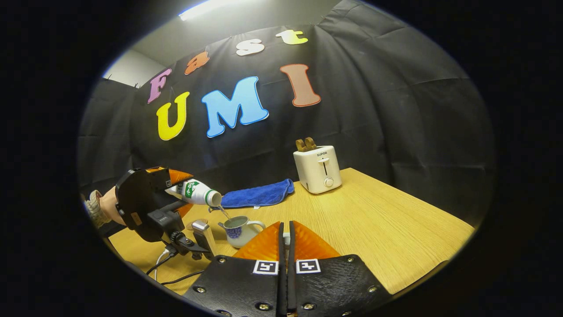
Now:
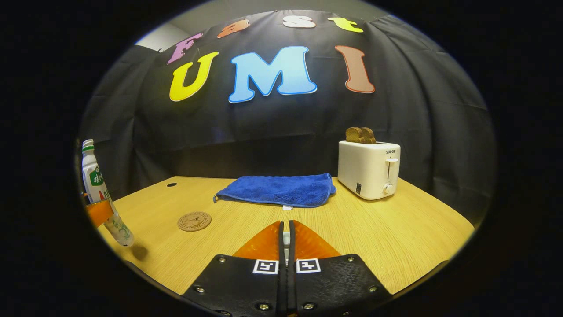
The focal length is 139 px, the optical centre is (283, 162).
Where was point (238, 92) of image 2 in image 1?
[212, 128]
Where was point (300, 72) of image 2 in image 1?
[254, 102]
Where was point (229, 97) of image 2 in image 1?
[207, 132]
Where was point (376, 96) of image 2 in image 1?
[323, 104]
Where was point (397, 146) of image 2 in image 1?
[330, 147]
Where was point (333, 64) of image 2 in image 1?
[280, 86]
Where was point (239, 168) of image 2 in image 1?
[225, 186]
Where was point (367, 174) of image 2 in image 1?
[308, 174]
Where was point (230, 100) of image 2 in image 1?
[208, 135]
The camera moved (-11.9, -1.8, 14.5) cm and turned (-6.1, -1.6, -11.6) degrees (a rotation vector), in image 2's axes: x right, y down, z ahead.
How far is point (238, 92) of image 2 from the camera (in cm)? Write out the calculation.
Match in image 1: (212, 128)
Lens distortion: too large to triangulate
Depth ~ 49.3 cm
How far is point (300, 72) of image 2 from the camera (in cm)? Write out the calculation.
Match in image 1: (254, 102)
Lens distortion: too large to triangulate
Depth ~ 45.2 cm
